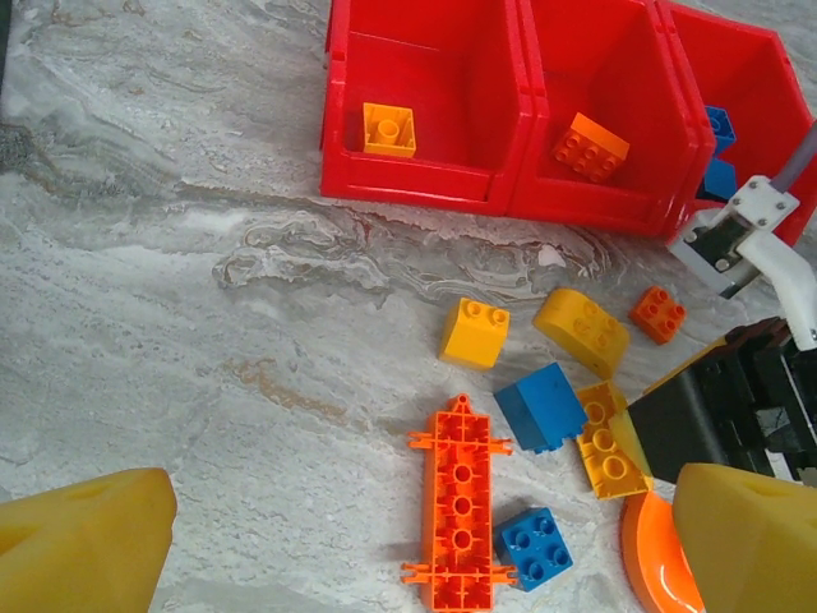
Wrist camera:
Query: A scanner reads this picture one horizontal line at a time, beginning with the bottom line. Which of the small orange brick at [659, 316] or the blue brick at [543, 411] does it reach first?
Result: the blue brick
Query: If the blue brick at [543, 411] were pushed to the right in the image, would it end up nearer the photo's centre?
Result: no
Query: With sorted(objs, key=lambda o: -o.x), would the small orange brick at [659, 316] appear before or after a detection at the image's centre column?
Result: before
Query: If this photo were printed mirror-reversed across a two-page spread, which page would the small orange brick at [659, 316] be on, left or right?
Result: left
